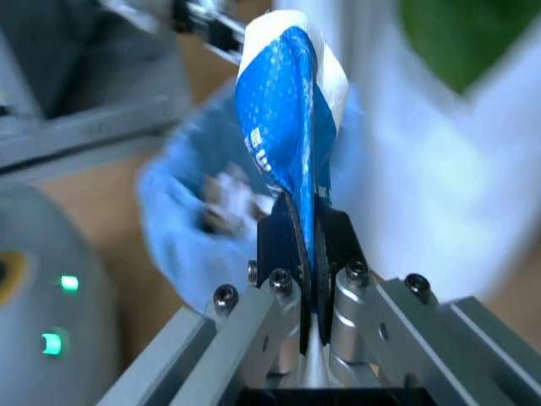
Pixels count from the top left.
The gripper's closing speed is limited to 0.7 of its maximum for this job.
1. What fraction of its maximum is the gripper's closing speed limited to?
The gripper's closing speed is limited to 0.7 of its maximum.
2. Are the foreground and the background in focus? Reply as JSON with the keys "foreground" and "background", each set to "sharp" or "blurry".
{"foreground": "sharp", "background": "blurry"}
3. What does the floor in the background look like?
The floor is a plain brown surface.
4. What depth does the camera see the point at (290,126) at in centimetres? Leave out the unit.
12.6
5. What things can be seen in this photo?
A gripper holding a crumpled blue and white item, a bin with a blue liner, a grey device with green lights, and something green at the top right are in view.
